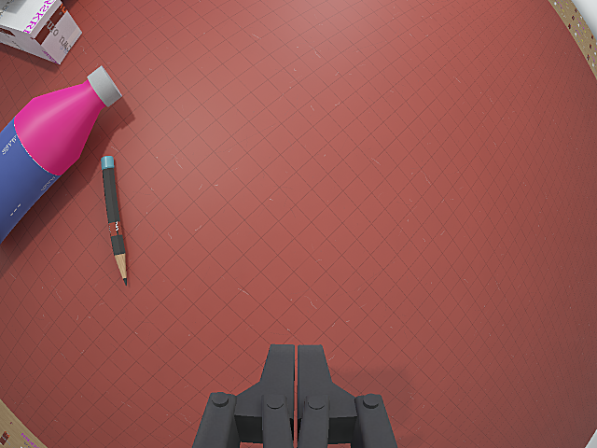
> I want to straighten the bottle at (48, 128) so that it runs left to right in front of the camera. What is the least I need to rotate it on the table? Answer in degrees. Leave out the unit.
38
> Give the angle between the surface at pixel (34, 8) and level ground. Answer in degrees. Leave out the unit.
0
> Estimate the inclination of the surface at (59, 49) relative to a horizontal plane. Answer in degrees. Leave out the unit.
90
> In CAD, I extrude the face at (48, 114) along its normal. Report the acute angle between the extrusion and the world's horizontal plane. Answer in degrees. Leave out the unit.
62
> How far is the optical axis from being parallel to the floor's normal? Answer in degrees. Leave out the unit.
12
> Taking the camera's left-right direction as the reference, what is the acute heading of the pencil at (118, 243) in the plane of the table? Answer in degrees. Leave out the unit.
79
